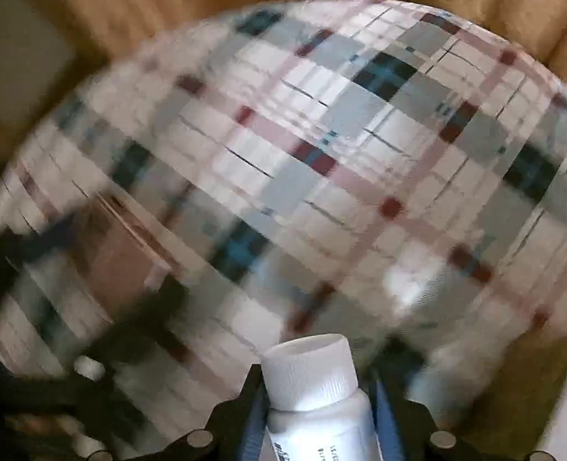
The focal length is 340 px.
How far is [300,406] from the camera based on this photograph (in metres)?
0.087

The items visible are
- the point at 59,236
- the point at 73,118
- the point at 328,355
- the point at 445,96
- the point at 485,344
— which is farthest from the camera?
the point at 73,118

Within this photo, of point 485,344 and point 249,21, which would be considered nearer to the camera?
point 485,344

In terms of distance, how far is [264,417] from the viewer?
0.095m

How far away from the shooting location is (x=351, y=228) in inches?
5.62

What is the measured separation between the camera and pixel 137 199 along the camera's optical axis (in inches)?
6.68

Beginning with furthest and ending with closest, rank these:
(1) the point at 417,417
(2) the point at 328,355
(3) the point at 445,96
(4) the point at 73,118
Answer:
(4) the point at 73,118
(3) the point at 445,96
(2) the point at 328,355
(1) the point at 417,417

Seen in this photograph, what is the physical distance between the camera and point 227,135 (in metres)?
0.164

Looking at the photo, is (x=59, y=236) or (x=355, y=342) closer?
(x=355, y=342)

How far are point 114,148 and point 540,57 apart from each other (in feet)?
0.866

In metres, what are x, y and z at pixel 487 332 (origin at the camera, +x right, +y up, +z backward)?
(0.086, -0.041, -0.119)

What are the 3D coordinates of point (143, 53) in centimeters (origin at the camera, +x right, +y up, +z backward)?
(-9.4, 12.1, -19.1)

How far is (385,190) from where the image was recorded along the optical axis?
14.2cm

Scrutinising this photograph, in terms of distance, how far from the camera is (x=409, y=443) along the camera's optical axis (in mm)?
66

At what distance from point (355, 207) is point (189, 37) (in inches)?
5.93

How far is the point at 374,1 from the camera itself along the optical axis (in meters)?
0.162

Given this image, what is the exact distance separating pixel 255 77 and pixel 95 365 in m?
0.174

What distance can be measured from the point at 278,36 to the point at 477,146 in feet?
0.388

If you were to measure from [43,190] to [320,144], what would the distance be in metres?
0.183

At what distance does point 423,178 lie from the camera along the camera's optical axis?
138 mm

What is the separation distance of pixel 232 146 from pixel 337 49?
2.90 inches

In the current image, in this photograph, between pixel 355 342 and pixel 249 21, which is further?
pixel 249 21

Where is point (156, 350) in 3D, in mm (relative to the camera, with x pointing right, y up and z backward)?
(-63, -56, -150)
